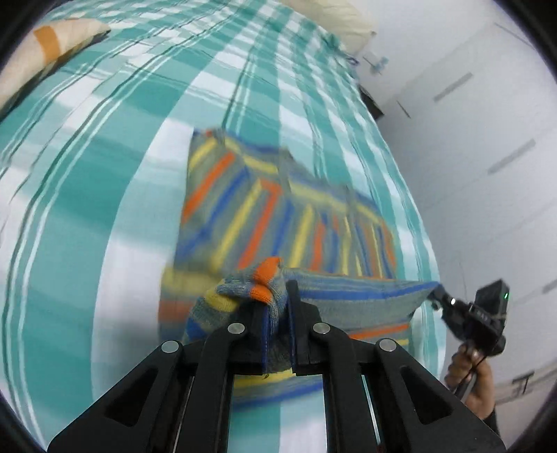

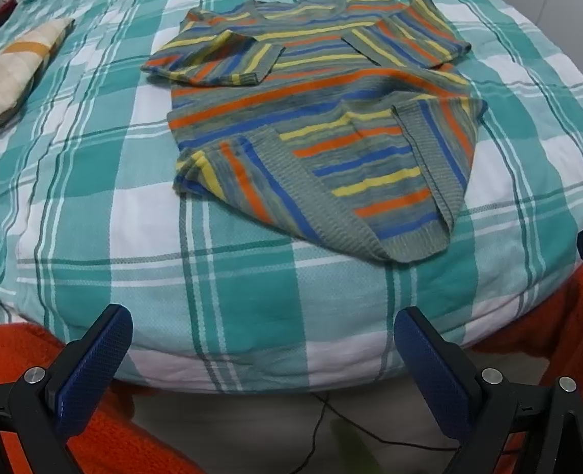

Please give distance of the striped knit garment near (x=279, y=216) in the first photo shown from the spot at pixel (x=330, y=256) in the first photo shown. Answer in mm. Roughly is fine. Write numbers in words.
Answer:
eighty-four millimetres
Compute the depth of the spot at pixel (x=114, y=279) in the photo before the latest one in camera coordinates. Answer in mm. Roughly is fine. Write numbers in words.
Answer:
one hundred thirty millimetres
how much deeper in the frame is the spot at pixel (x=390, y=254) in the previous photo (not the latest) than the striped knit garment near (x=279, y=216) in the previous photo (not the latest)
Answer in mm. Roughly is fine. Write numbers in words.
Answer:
one hundred eighteen millimetres
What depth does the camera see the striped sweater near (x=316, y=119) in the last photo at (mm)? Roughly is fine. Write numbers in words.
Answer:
two hundred sixty-seven millimetres
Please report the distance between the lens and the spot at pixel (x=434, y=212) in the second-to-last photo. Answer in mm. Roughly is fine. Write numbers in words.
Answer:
one thousand one hundred thirty-five millimetres
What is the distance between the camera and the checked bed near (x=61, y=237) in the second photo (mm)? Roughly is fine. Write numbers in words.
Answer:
two hundred thirty-seven millimetres
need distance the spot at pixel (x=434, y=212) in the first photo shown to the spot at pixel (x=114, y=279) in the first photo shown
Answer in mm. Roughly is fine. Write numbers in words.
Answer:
one thousand five hundred forty-seven millimetres
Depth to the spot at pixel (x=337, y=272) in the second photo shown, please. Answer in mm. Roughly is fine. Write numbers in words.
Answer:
two hundred twenty-three millimetres
